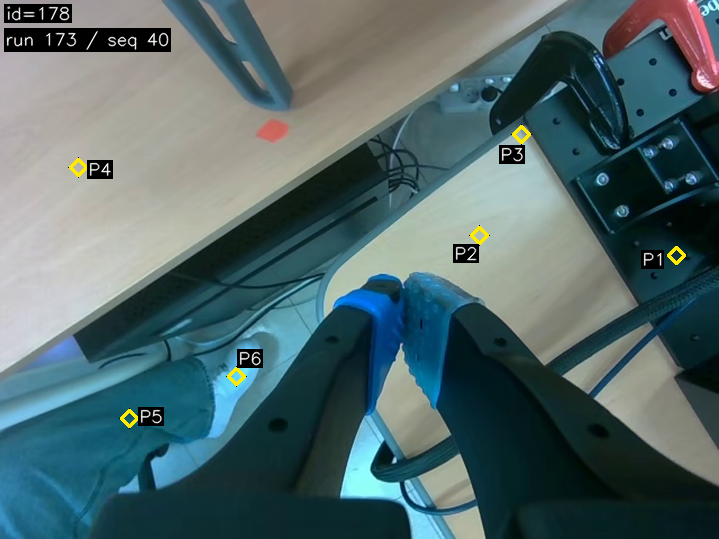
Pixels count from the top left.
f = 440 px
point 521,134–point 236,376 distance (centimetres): 89.2
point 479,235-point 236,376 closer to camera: point 479,235
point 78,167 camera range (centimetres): 42.2
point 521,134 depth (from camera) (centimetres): 37.3
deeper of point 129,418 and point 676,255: point 129,418
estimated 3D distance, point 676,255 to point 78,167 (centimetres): 54.2
